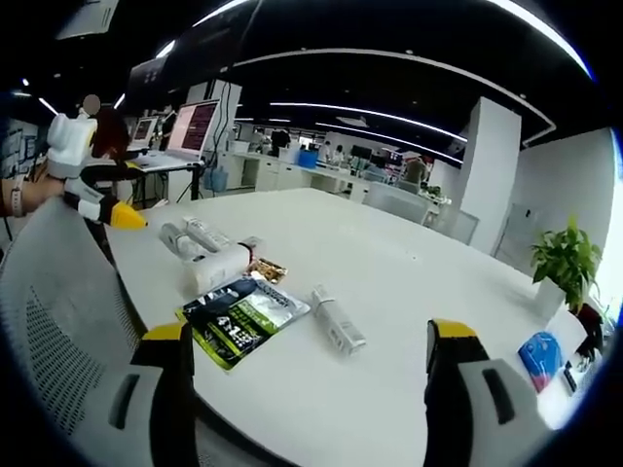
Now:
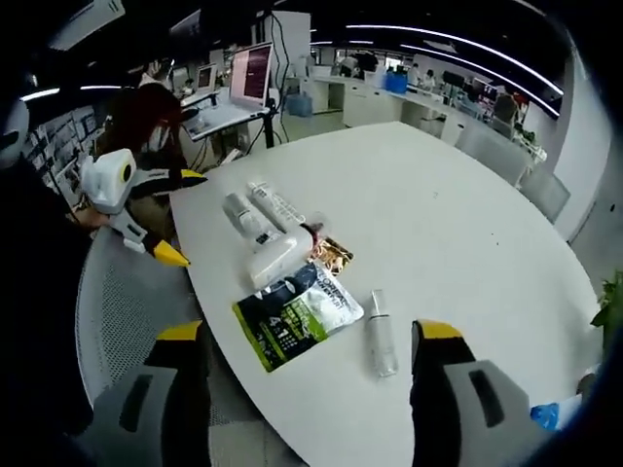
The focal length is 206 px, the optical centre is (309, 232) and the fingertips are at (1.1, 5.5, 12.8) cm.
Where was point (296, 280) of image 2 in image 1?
[238, 288]
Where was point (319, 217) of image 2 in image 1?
[253, 240]
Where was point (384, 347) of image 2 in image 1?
[340, 323]
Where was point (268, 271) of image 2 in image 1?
[212, 277]
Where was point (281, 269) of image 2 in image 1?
[224, 277]
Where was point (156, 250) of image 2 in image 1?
[114, 209]
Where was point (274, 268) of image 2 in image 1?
[218, 274]
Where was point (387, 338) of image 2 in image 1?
[340, 315]
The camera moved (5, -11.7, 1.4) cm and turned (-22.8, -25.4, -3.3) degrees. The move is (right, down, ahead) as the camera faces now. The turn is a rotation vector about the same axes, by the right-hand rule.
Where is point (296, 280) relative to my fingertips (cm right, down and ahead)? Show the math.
Same point in image 1: (238, 288)
Lens distortion: small
Corrected for the turn = (238, 288) rotated by (22.8, 25.4, 3.3) degrees = (333, 201)
Shift in y = 201 - 280 = -79 px
Pixels from centre = 201 - 232 = -31 px
Depth = (focal length * move down - pixels from centre * move ahead) / shift = (206 * (-11.7) - (-31) * 1.4) / (-79) = (-2410.2 - (-43.4)) / (-79) = -2366.8 / (-79) = 30.0 cm
Right of the camera ≈ -2.0 cm
Down from the camera ≈ 7.1 cm
From the fingertips = (right, down, depth) - fingertips = (-2.0, 7.1, 30.0) - (1.1, 5.5, 12.8) = (-3.1, 1.6, 17.2) cm
Between the fingers? no
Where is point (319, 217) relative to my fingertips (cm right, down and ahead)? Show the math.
Same point in image 1: (253, 240)
Lens distortion: small
Corrected for the turn = (253, 240) rotated by (22.8, 25.4, 3.3) degrees = (349, 153)
Shift in y = 153 - 217 = -64 px
Pixels from centre = 153 - 232 = -79 px
Depth = (focal length * move down - pixels from centre * move ahead) / shift = (206 * (-11.7) - (-79) * 1.4) / (-64) = (-2410.2 - (-110.6)) / (-64) = -2299.6 / (-64) = 35.9 cm
Right of the camera = (x - centre x) * depth / focal length = (319 - 309) * 35.9 / 206 = 1.7 cm
Down from the camera = (y - centre y) * depth / focal length = (217 - 232) * 35.9 / 206 = -2.6 cm
From the fingertips = (right, down, depth) - fingertips = (1.7, -2.6, 35.9) - (1.1, 5.5, 12.8) = (0.6, -8.1, 23.1) cm
Between the fingers? no
